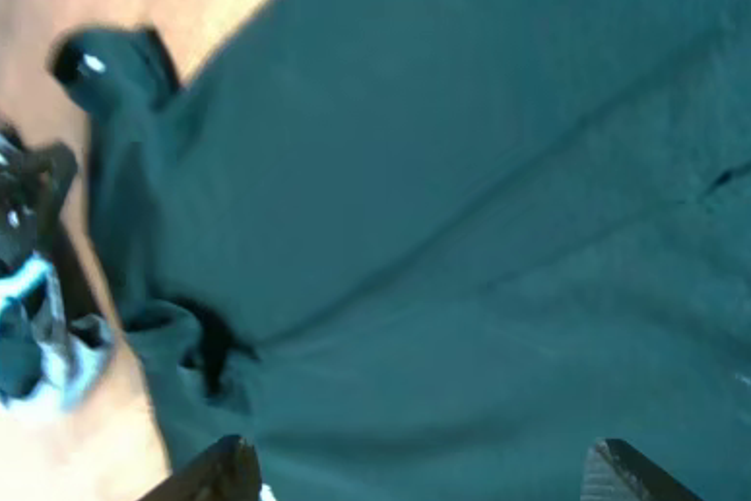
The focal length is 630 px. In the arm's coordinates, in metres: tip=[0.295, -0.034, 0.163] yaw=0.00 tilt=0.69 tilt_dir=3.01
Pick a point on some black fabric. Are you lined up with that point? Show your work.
Black fabric: at (552, 202)
Going straight down, the gripper lands at: (734, 213)
Error right in the picture ≈ -0.072 m
Error up in the picture ≈ -0.010 m
Picture right, in the arm's axes = (cos(yaw), sin(yaw)) = (cos(0.00), sin(0.00)) = (1.000, 0.000)
Picture up, in the arm's axes = (-sin(yaw), cos(yaw)) = (0.000, 1.000)
Move = error right · picture right + error up · picture up = -0.072 · (1.000, 0.000) + (-0.010) · (0.000, 1.000) = (-0.072, -0.010) m
Goal = tip + move = (0.295, -0.034) + (-0.072, -0.010) = (0.223, -0.044) m
Length of the move = √((-0.072)² + (-0.010)²) = 0.073 m
Lined up (within 0.02 m)? 0.073 ≥ 0.02, so no
